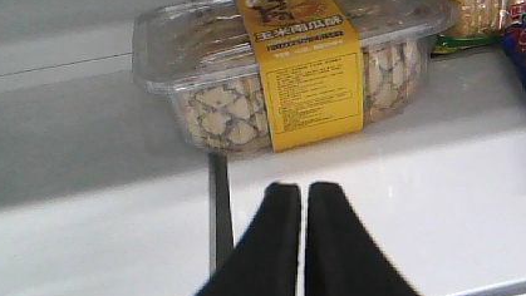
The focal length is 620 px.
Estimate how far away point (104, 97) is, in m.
0.59
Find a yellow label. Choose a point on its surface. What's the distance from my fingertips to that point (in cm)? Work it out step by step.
Where the fingertips would meet: pixel (308, 227), depth ≈ 12.0 cm
Yellow label: pixel (306, 45), depth ≈ 46.5 cm
Forward = object depth - fingertip depth = 46.5 - 12.0 = 34.5 cm
Right of the fingertips ≈ -0.1 cm
Down from the fingertips ≈ -5.0 cm
Straight-line distance = √(forward² + right² + down²) = √(34.5² + (-0.1)² + (-5.0)²) = 34.9 cm
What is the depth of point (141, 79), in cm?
45.7
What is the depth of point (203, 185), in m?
0.46
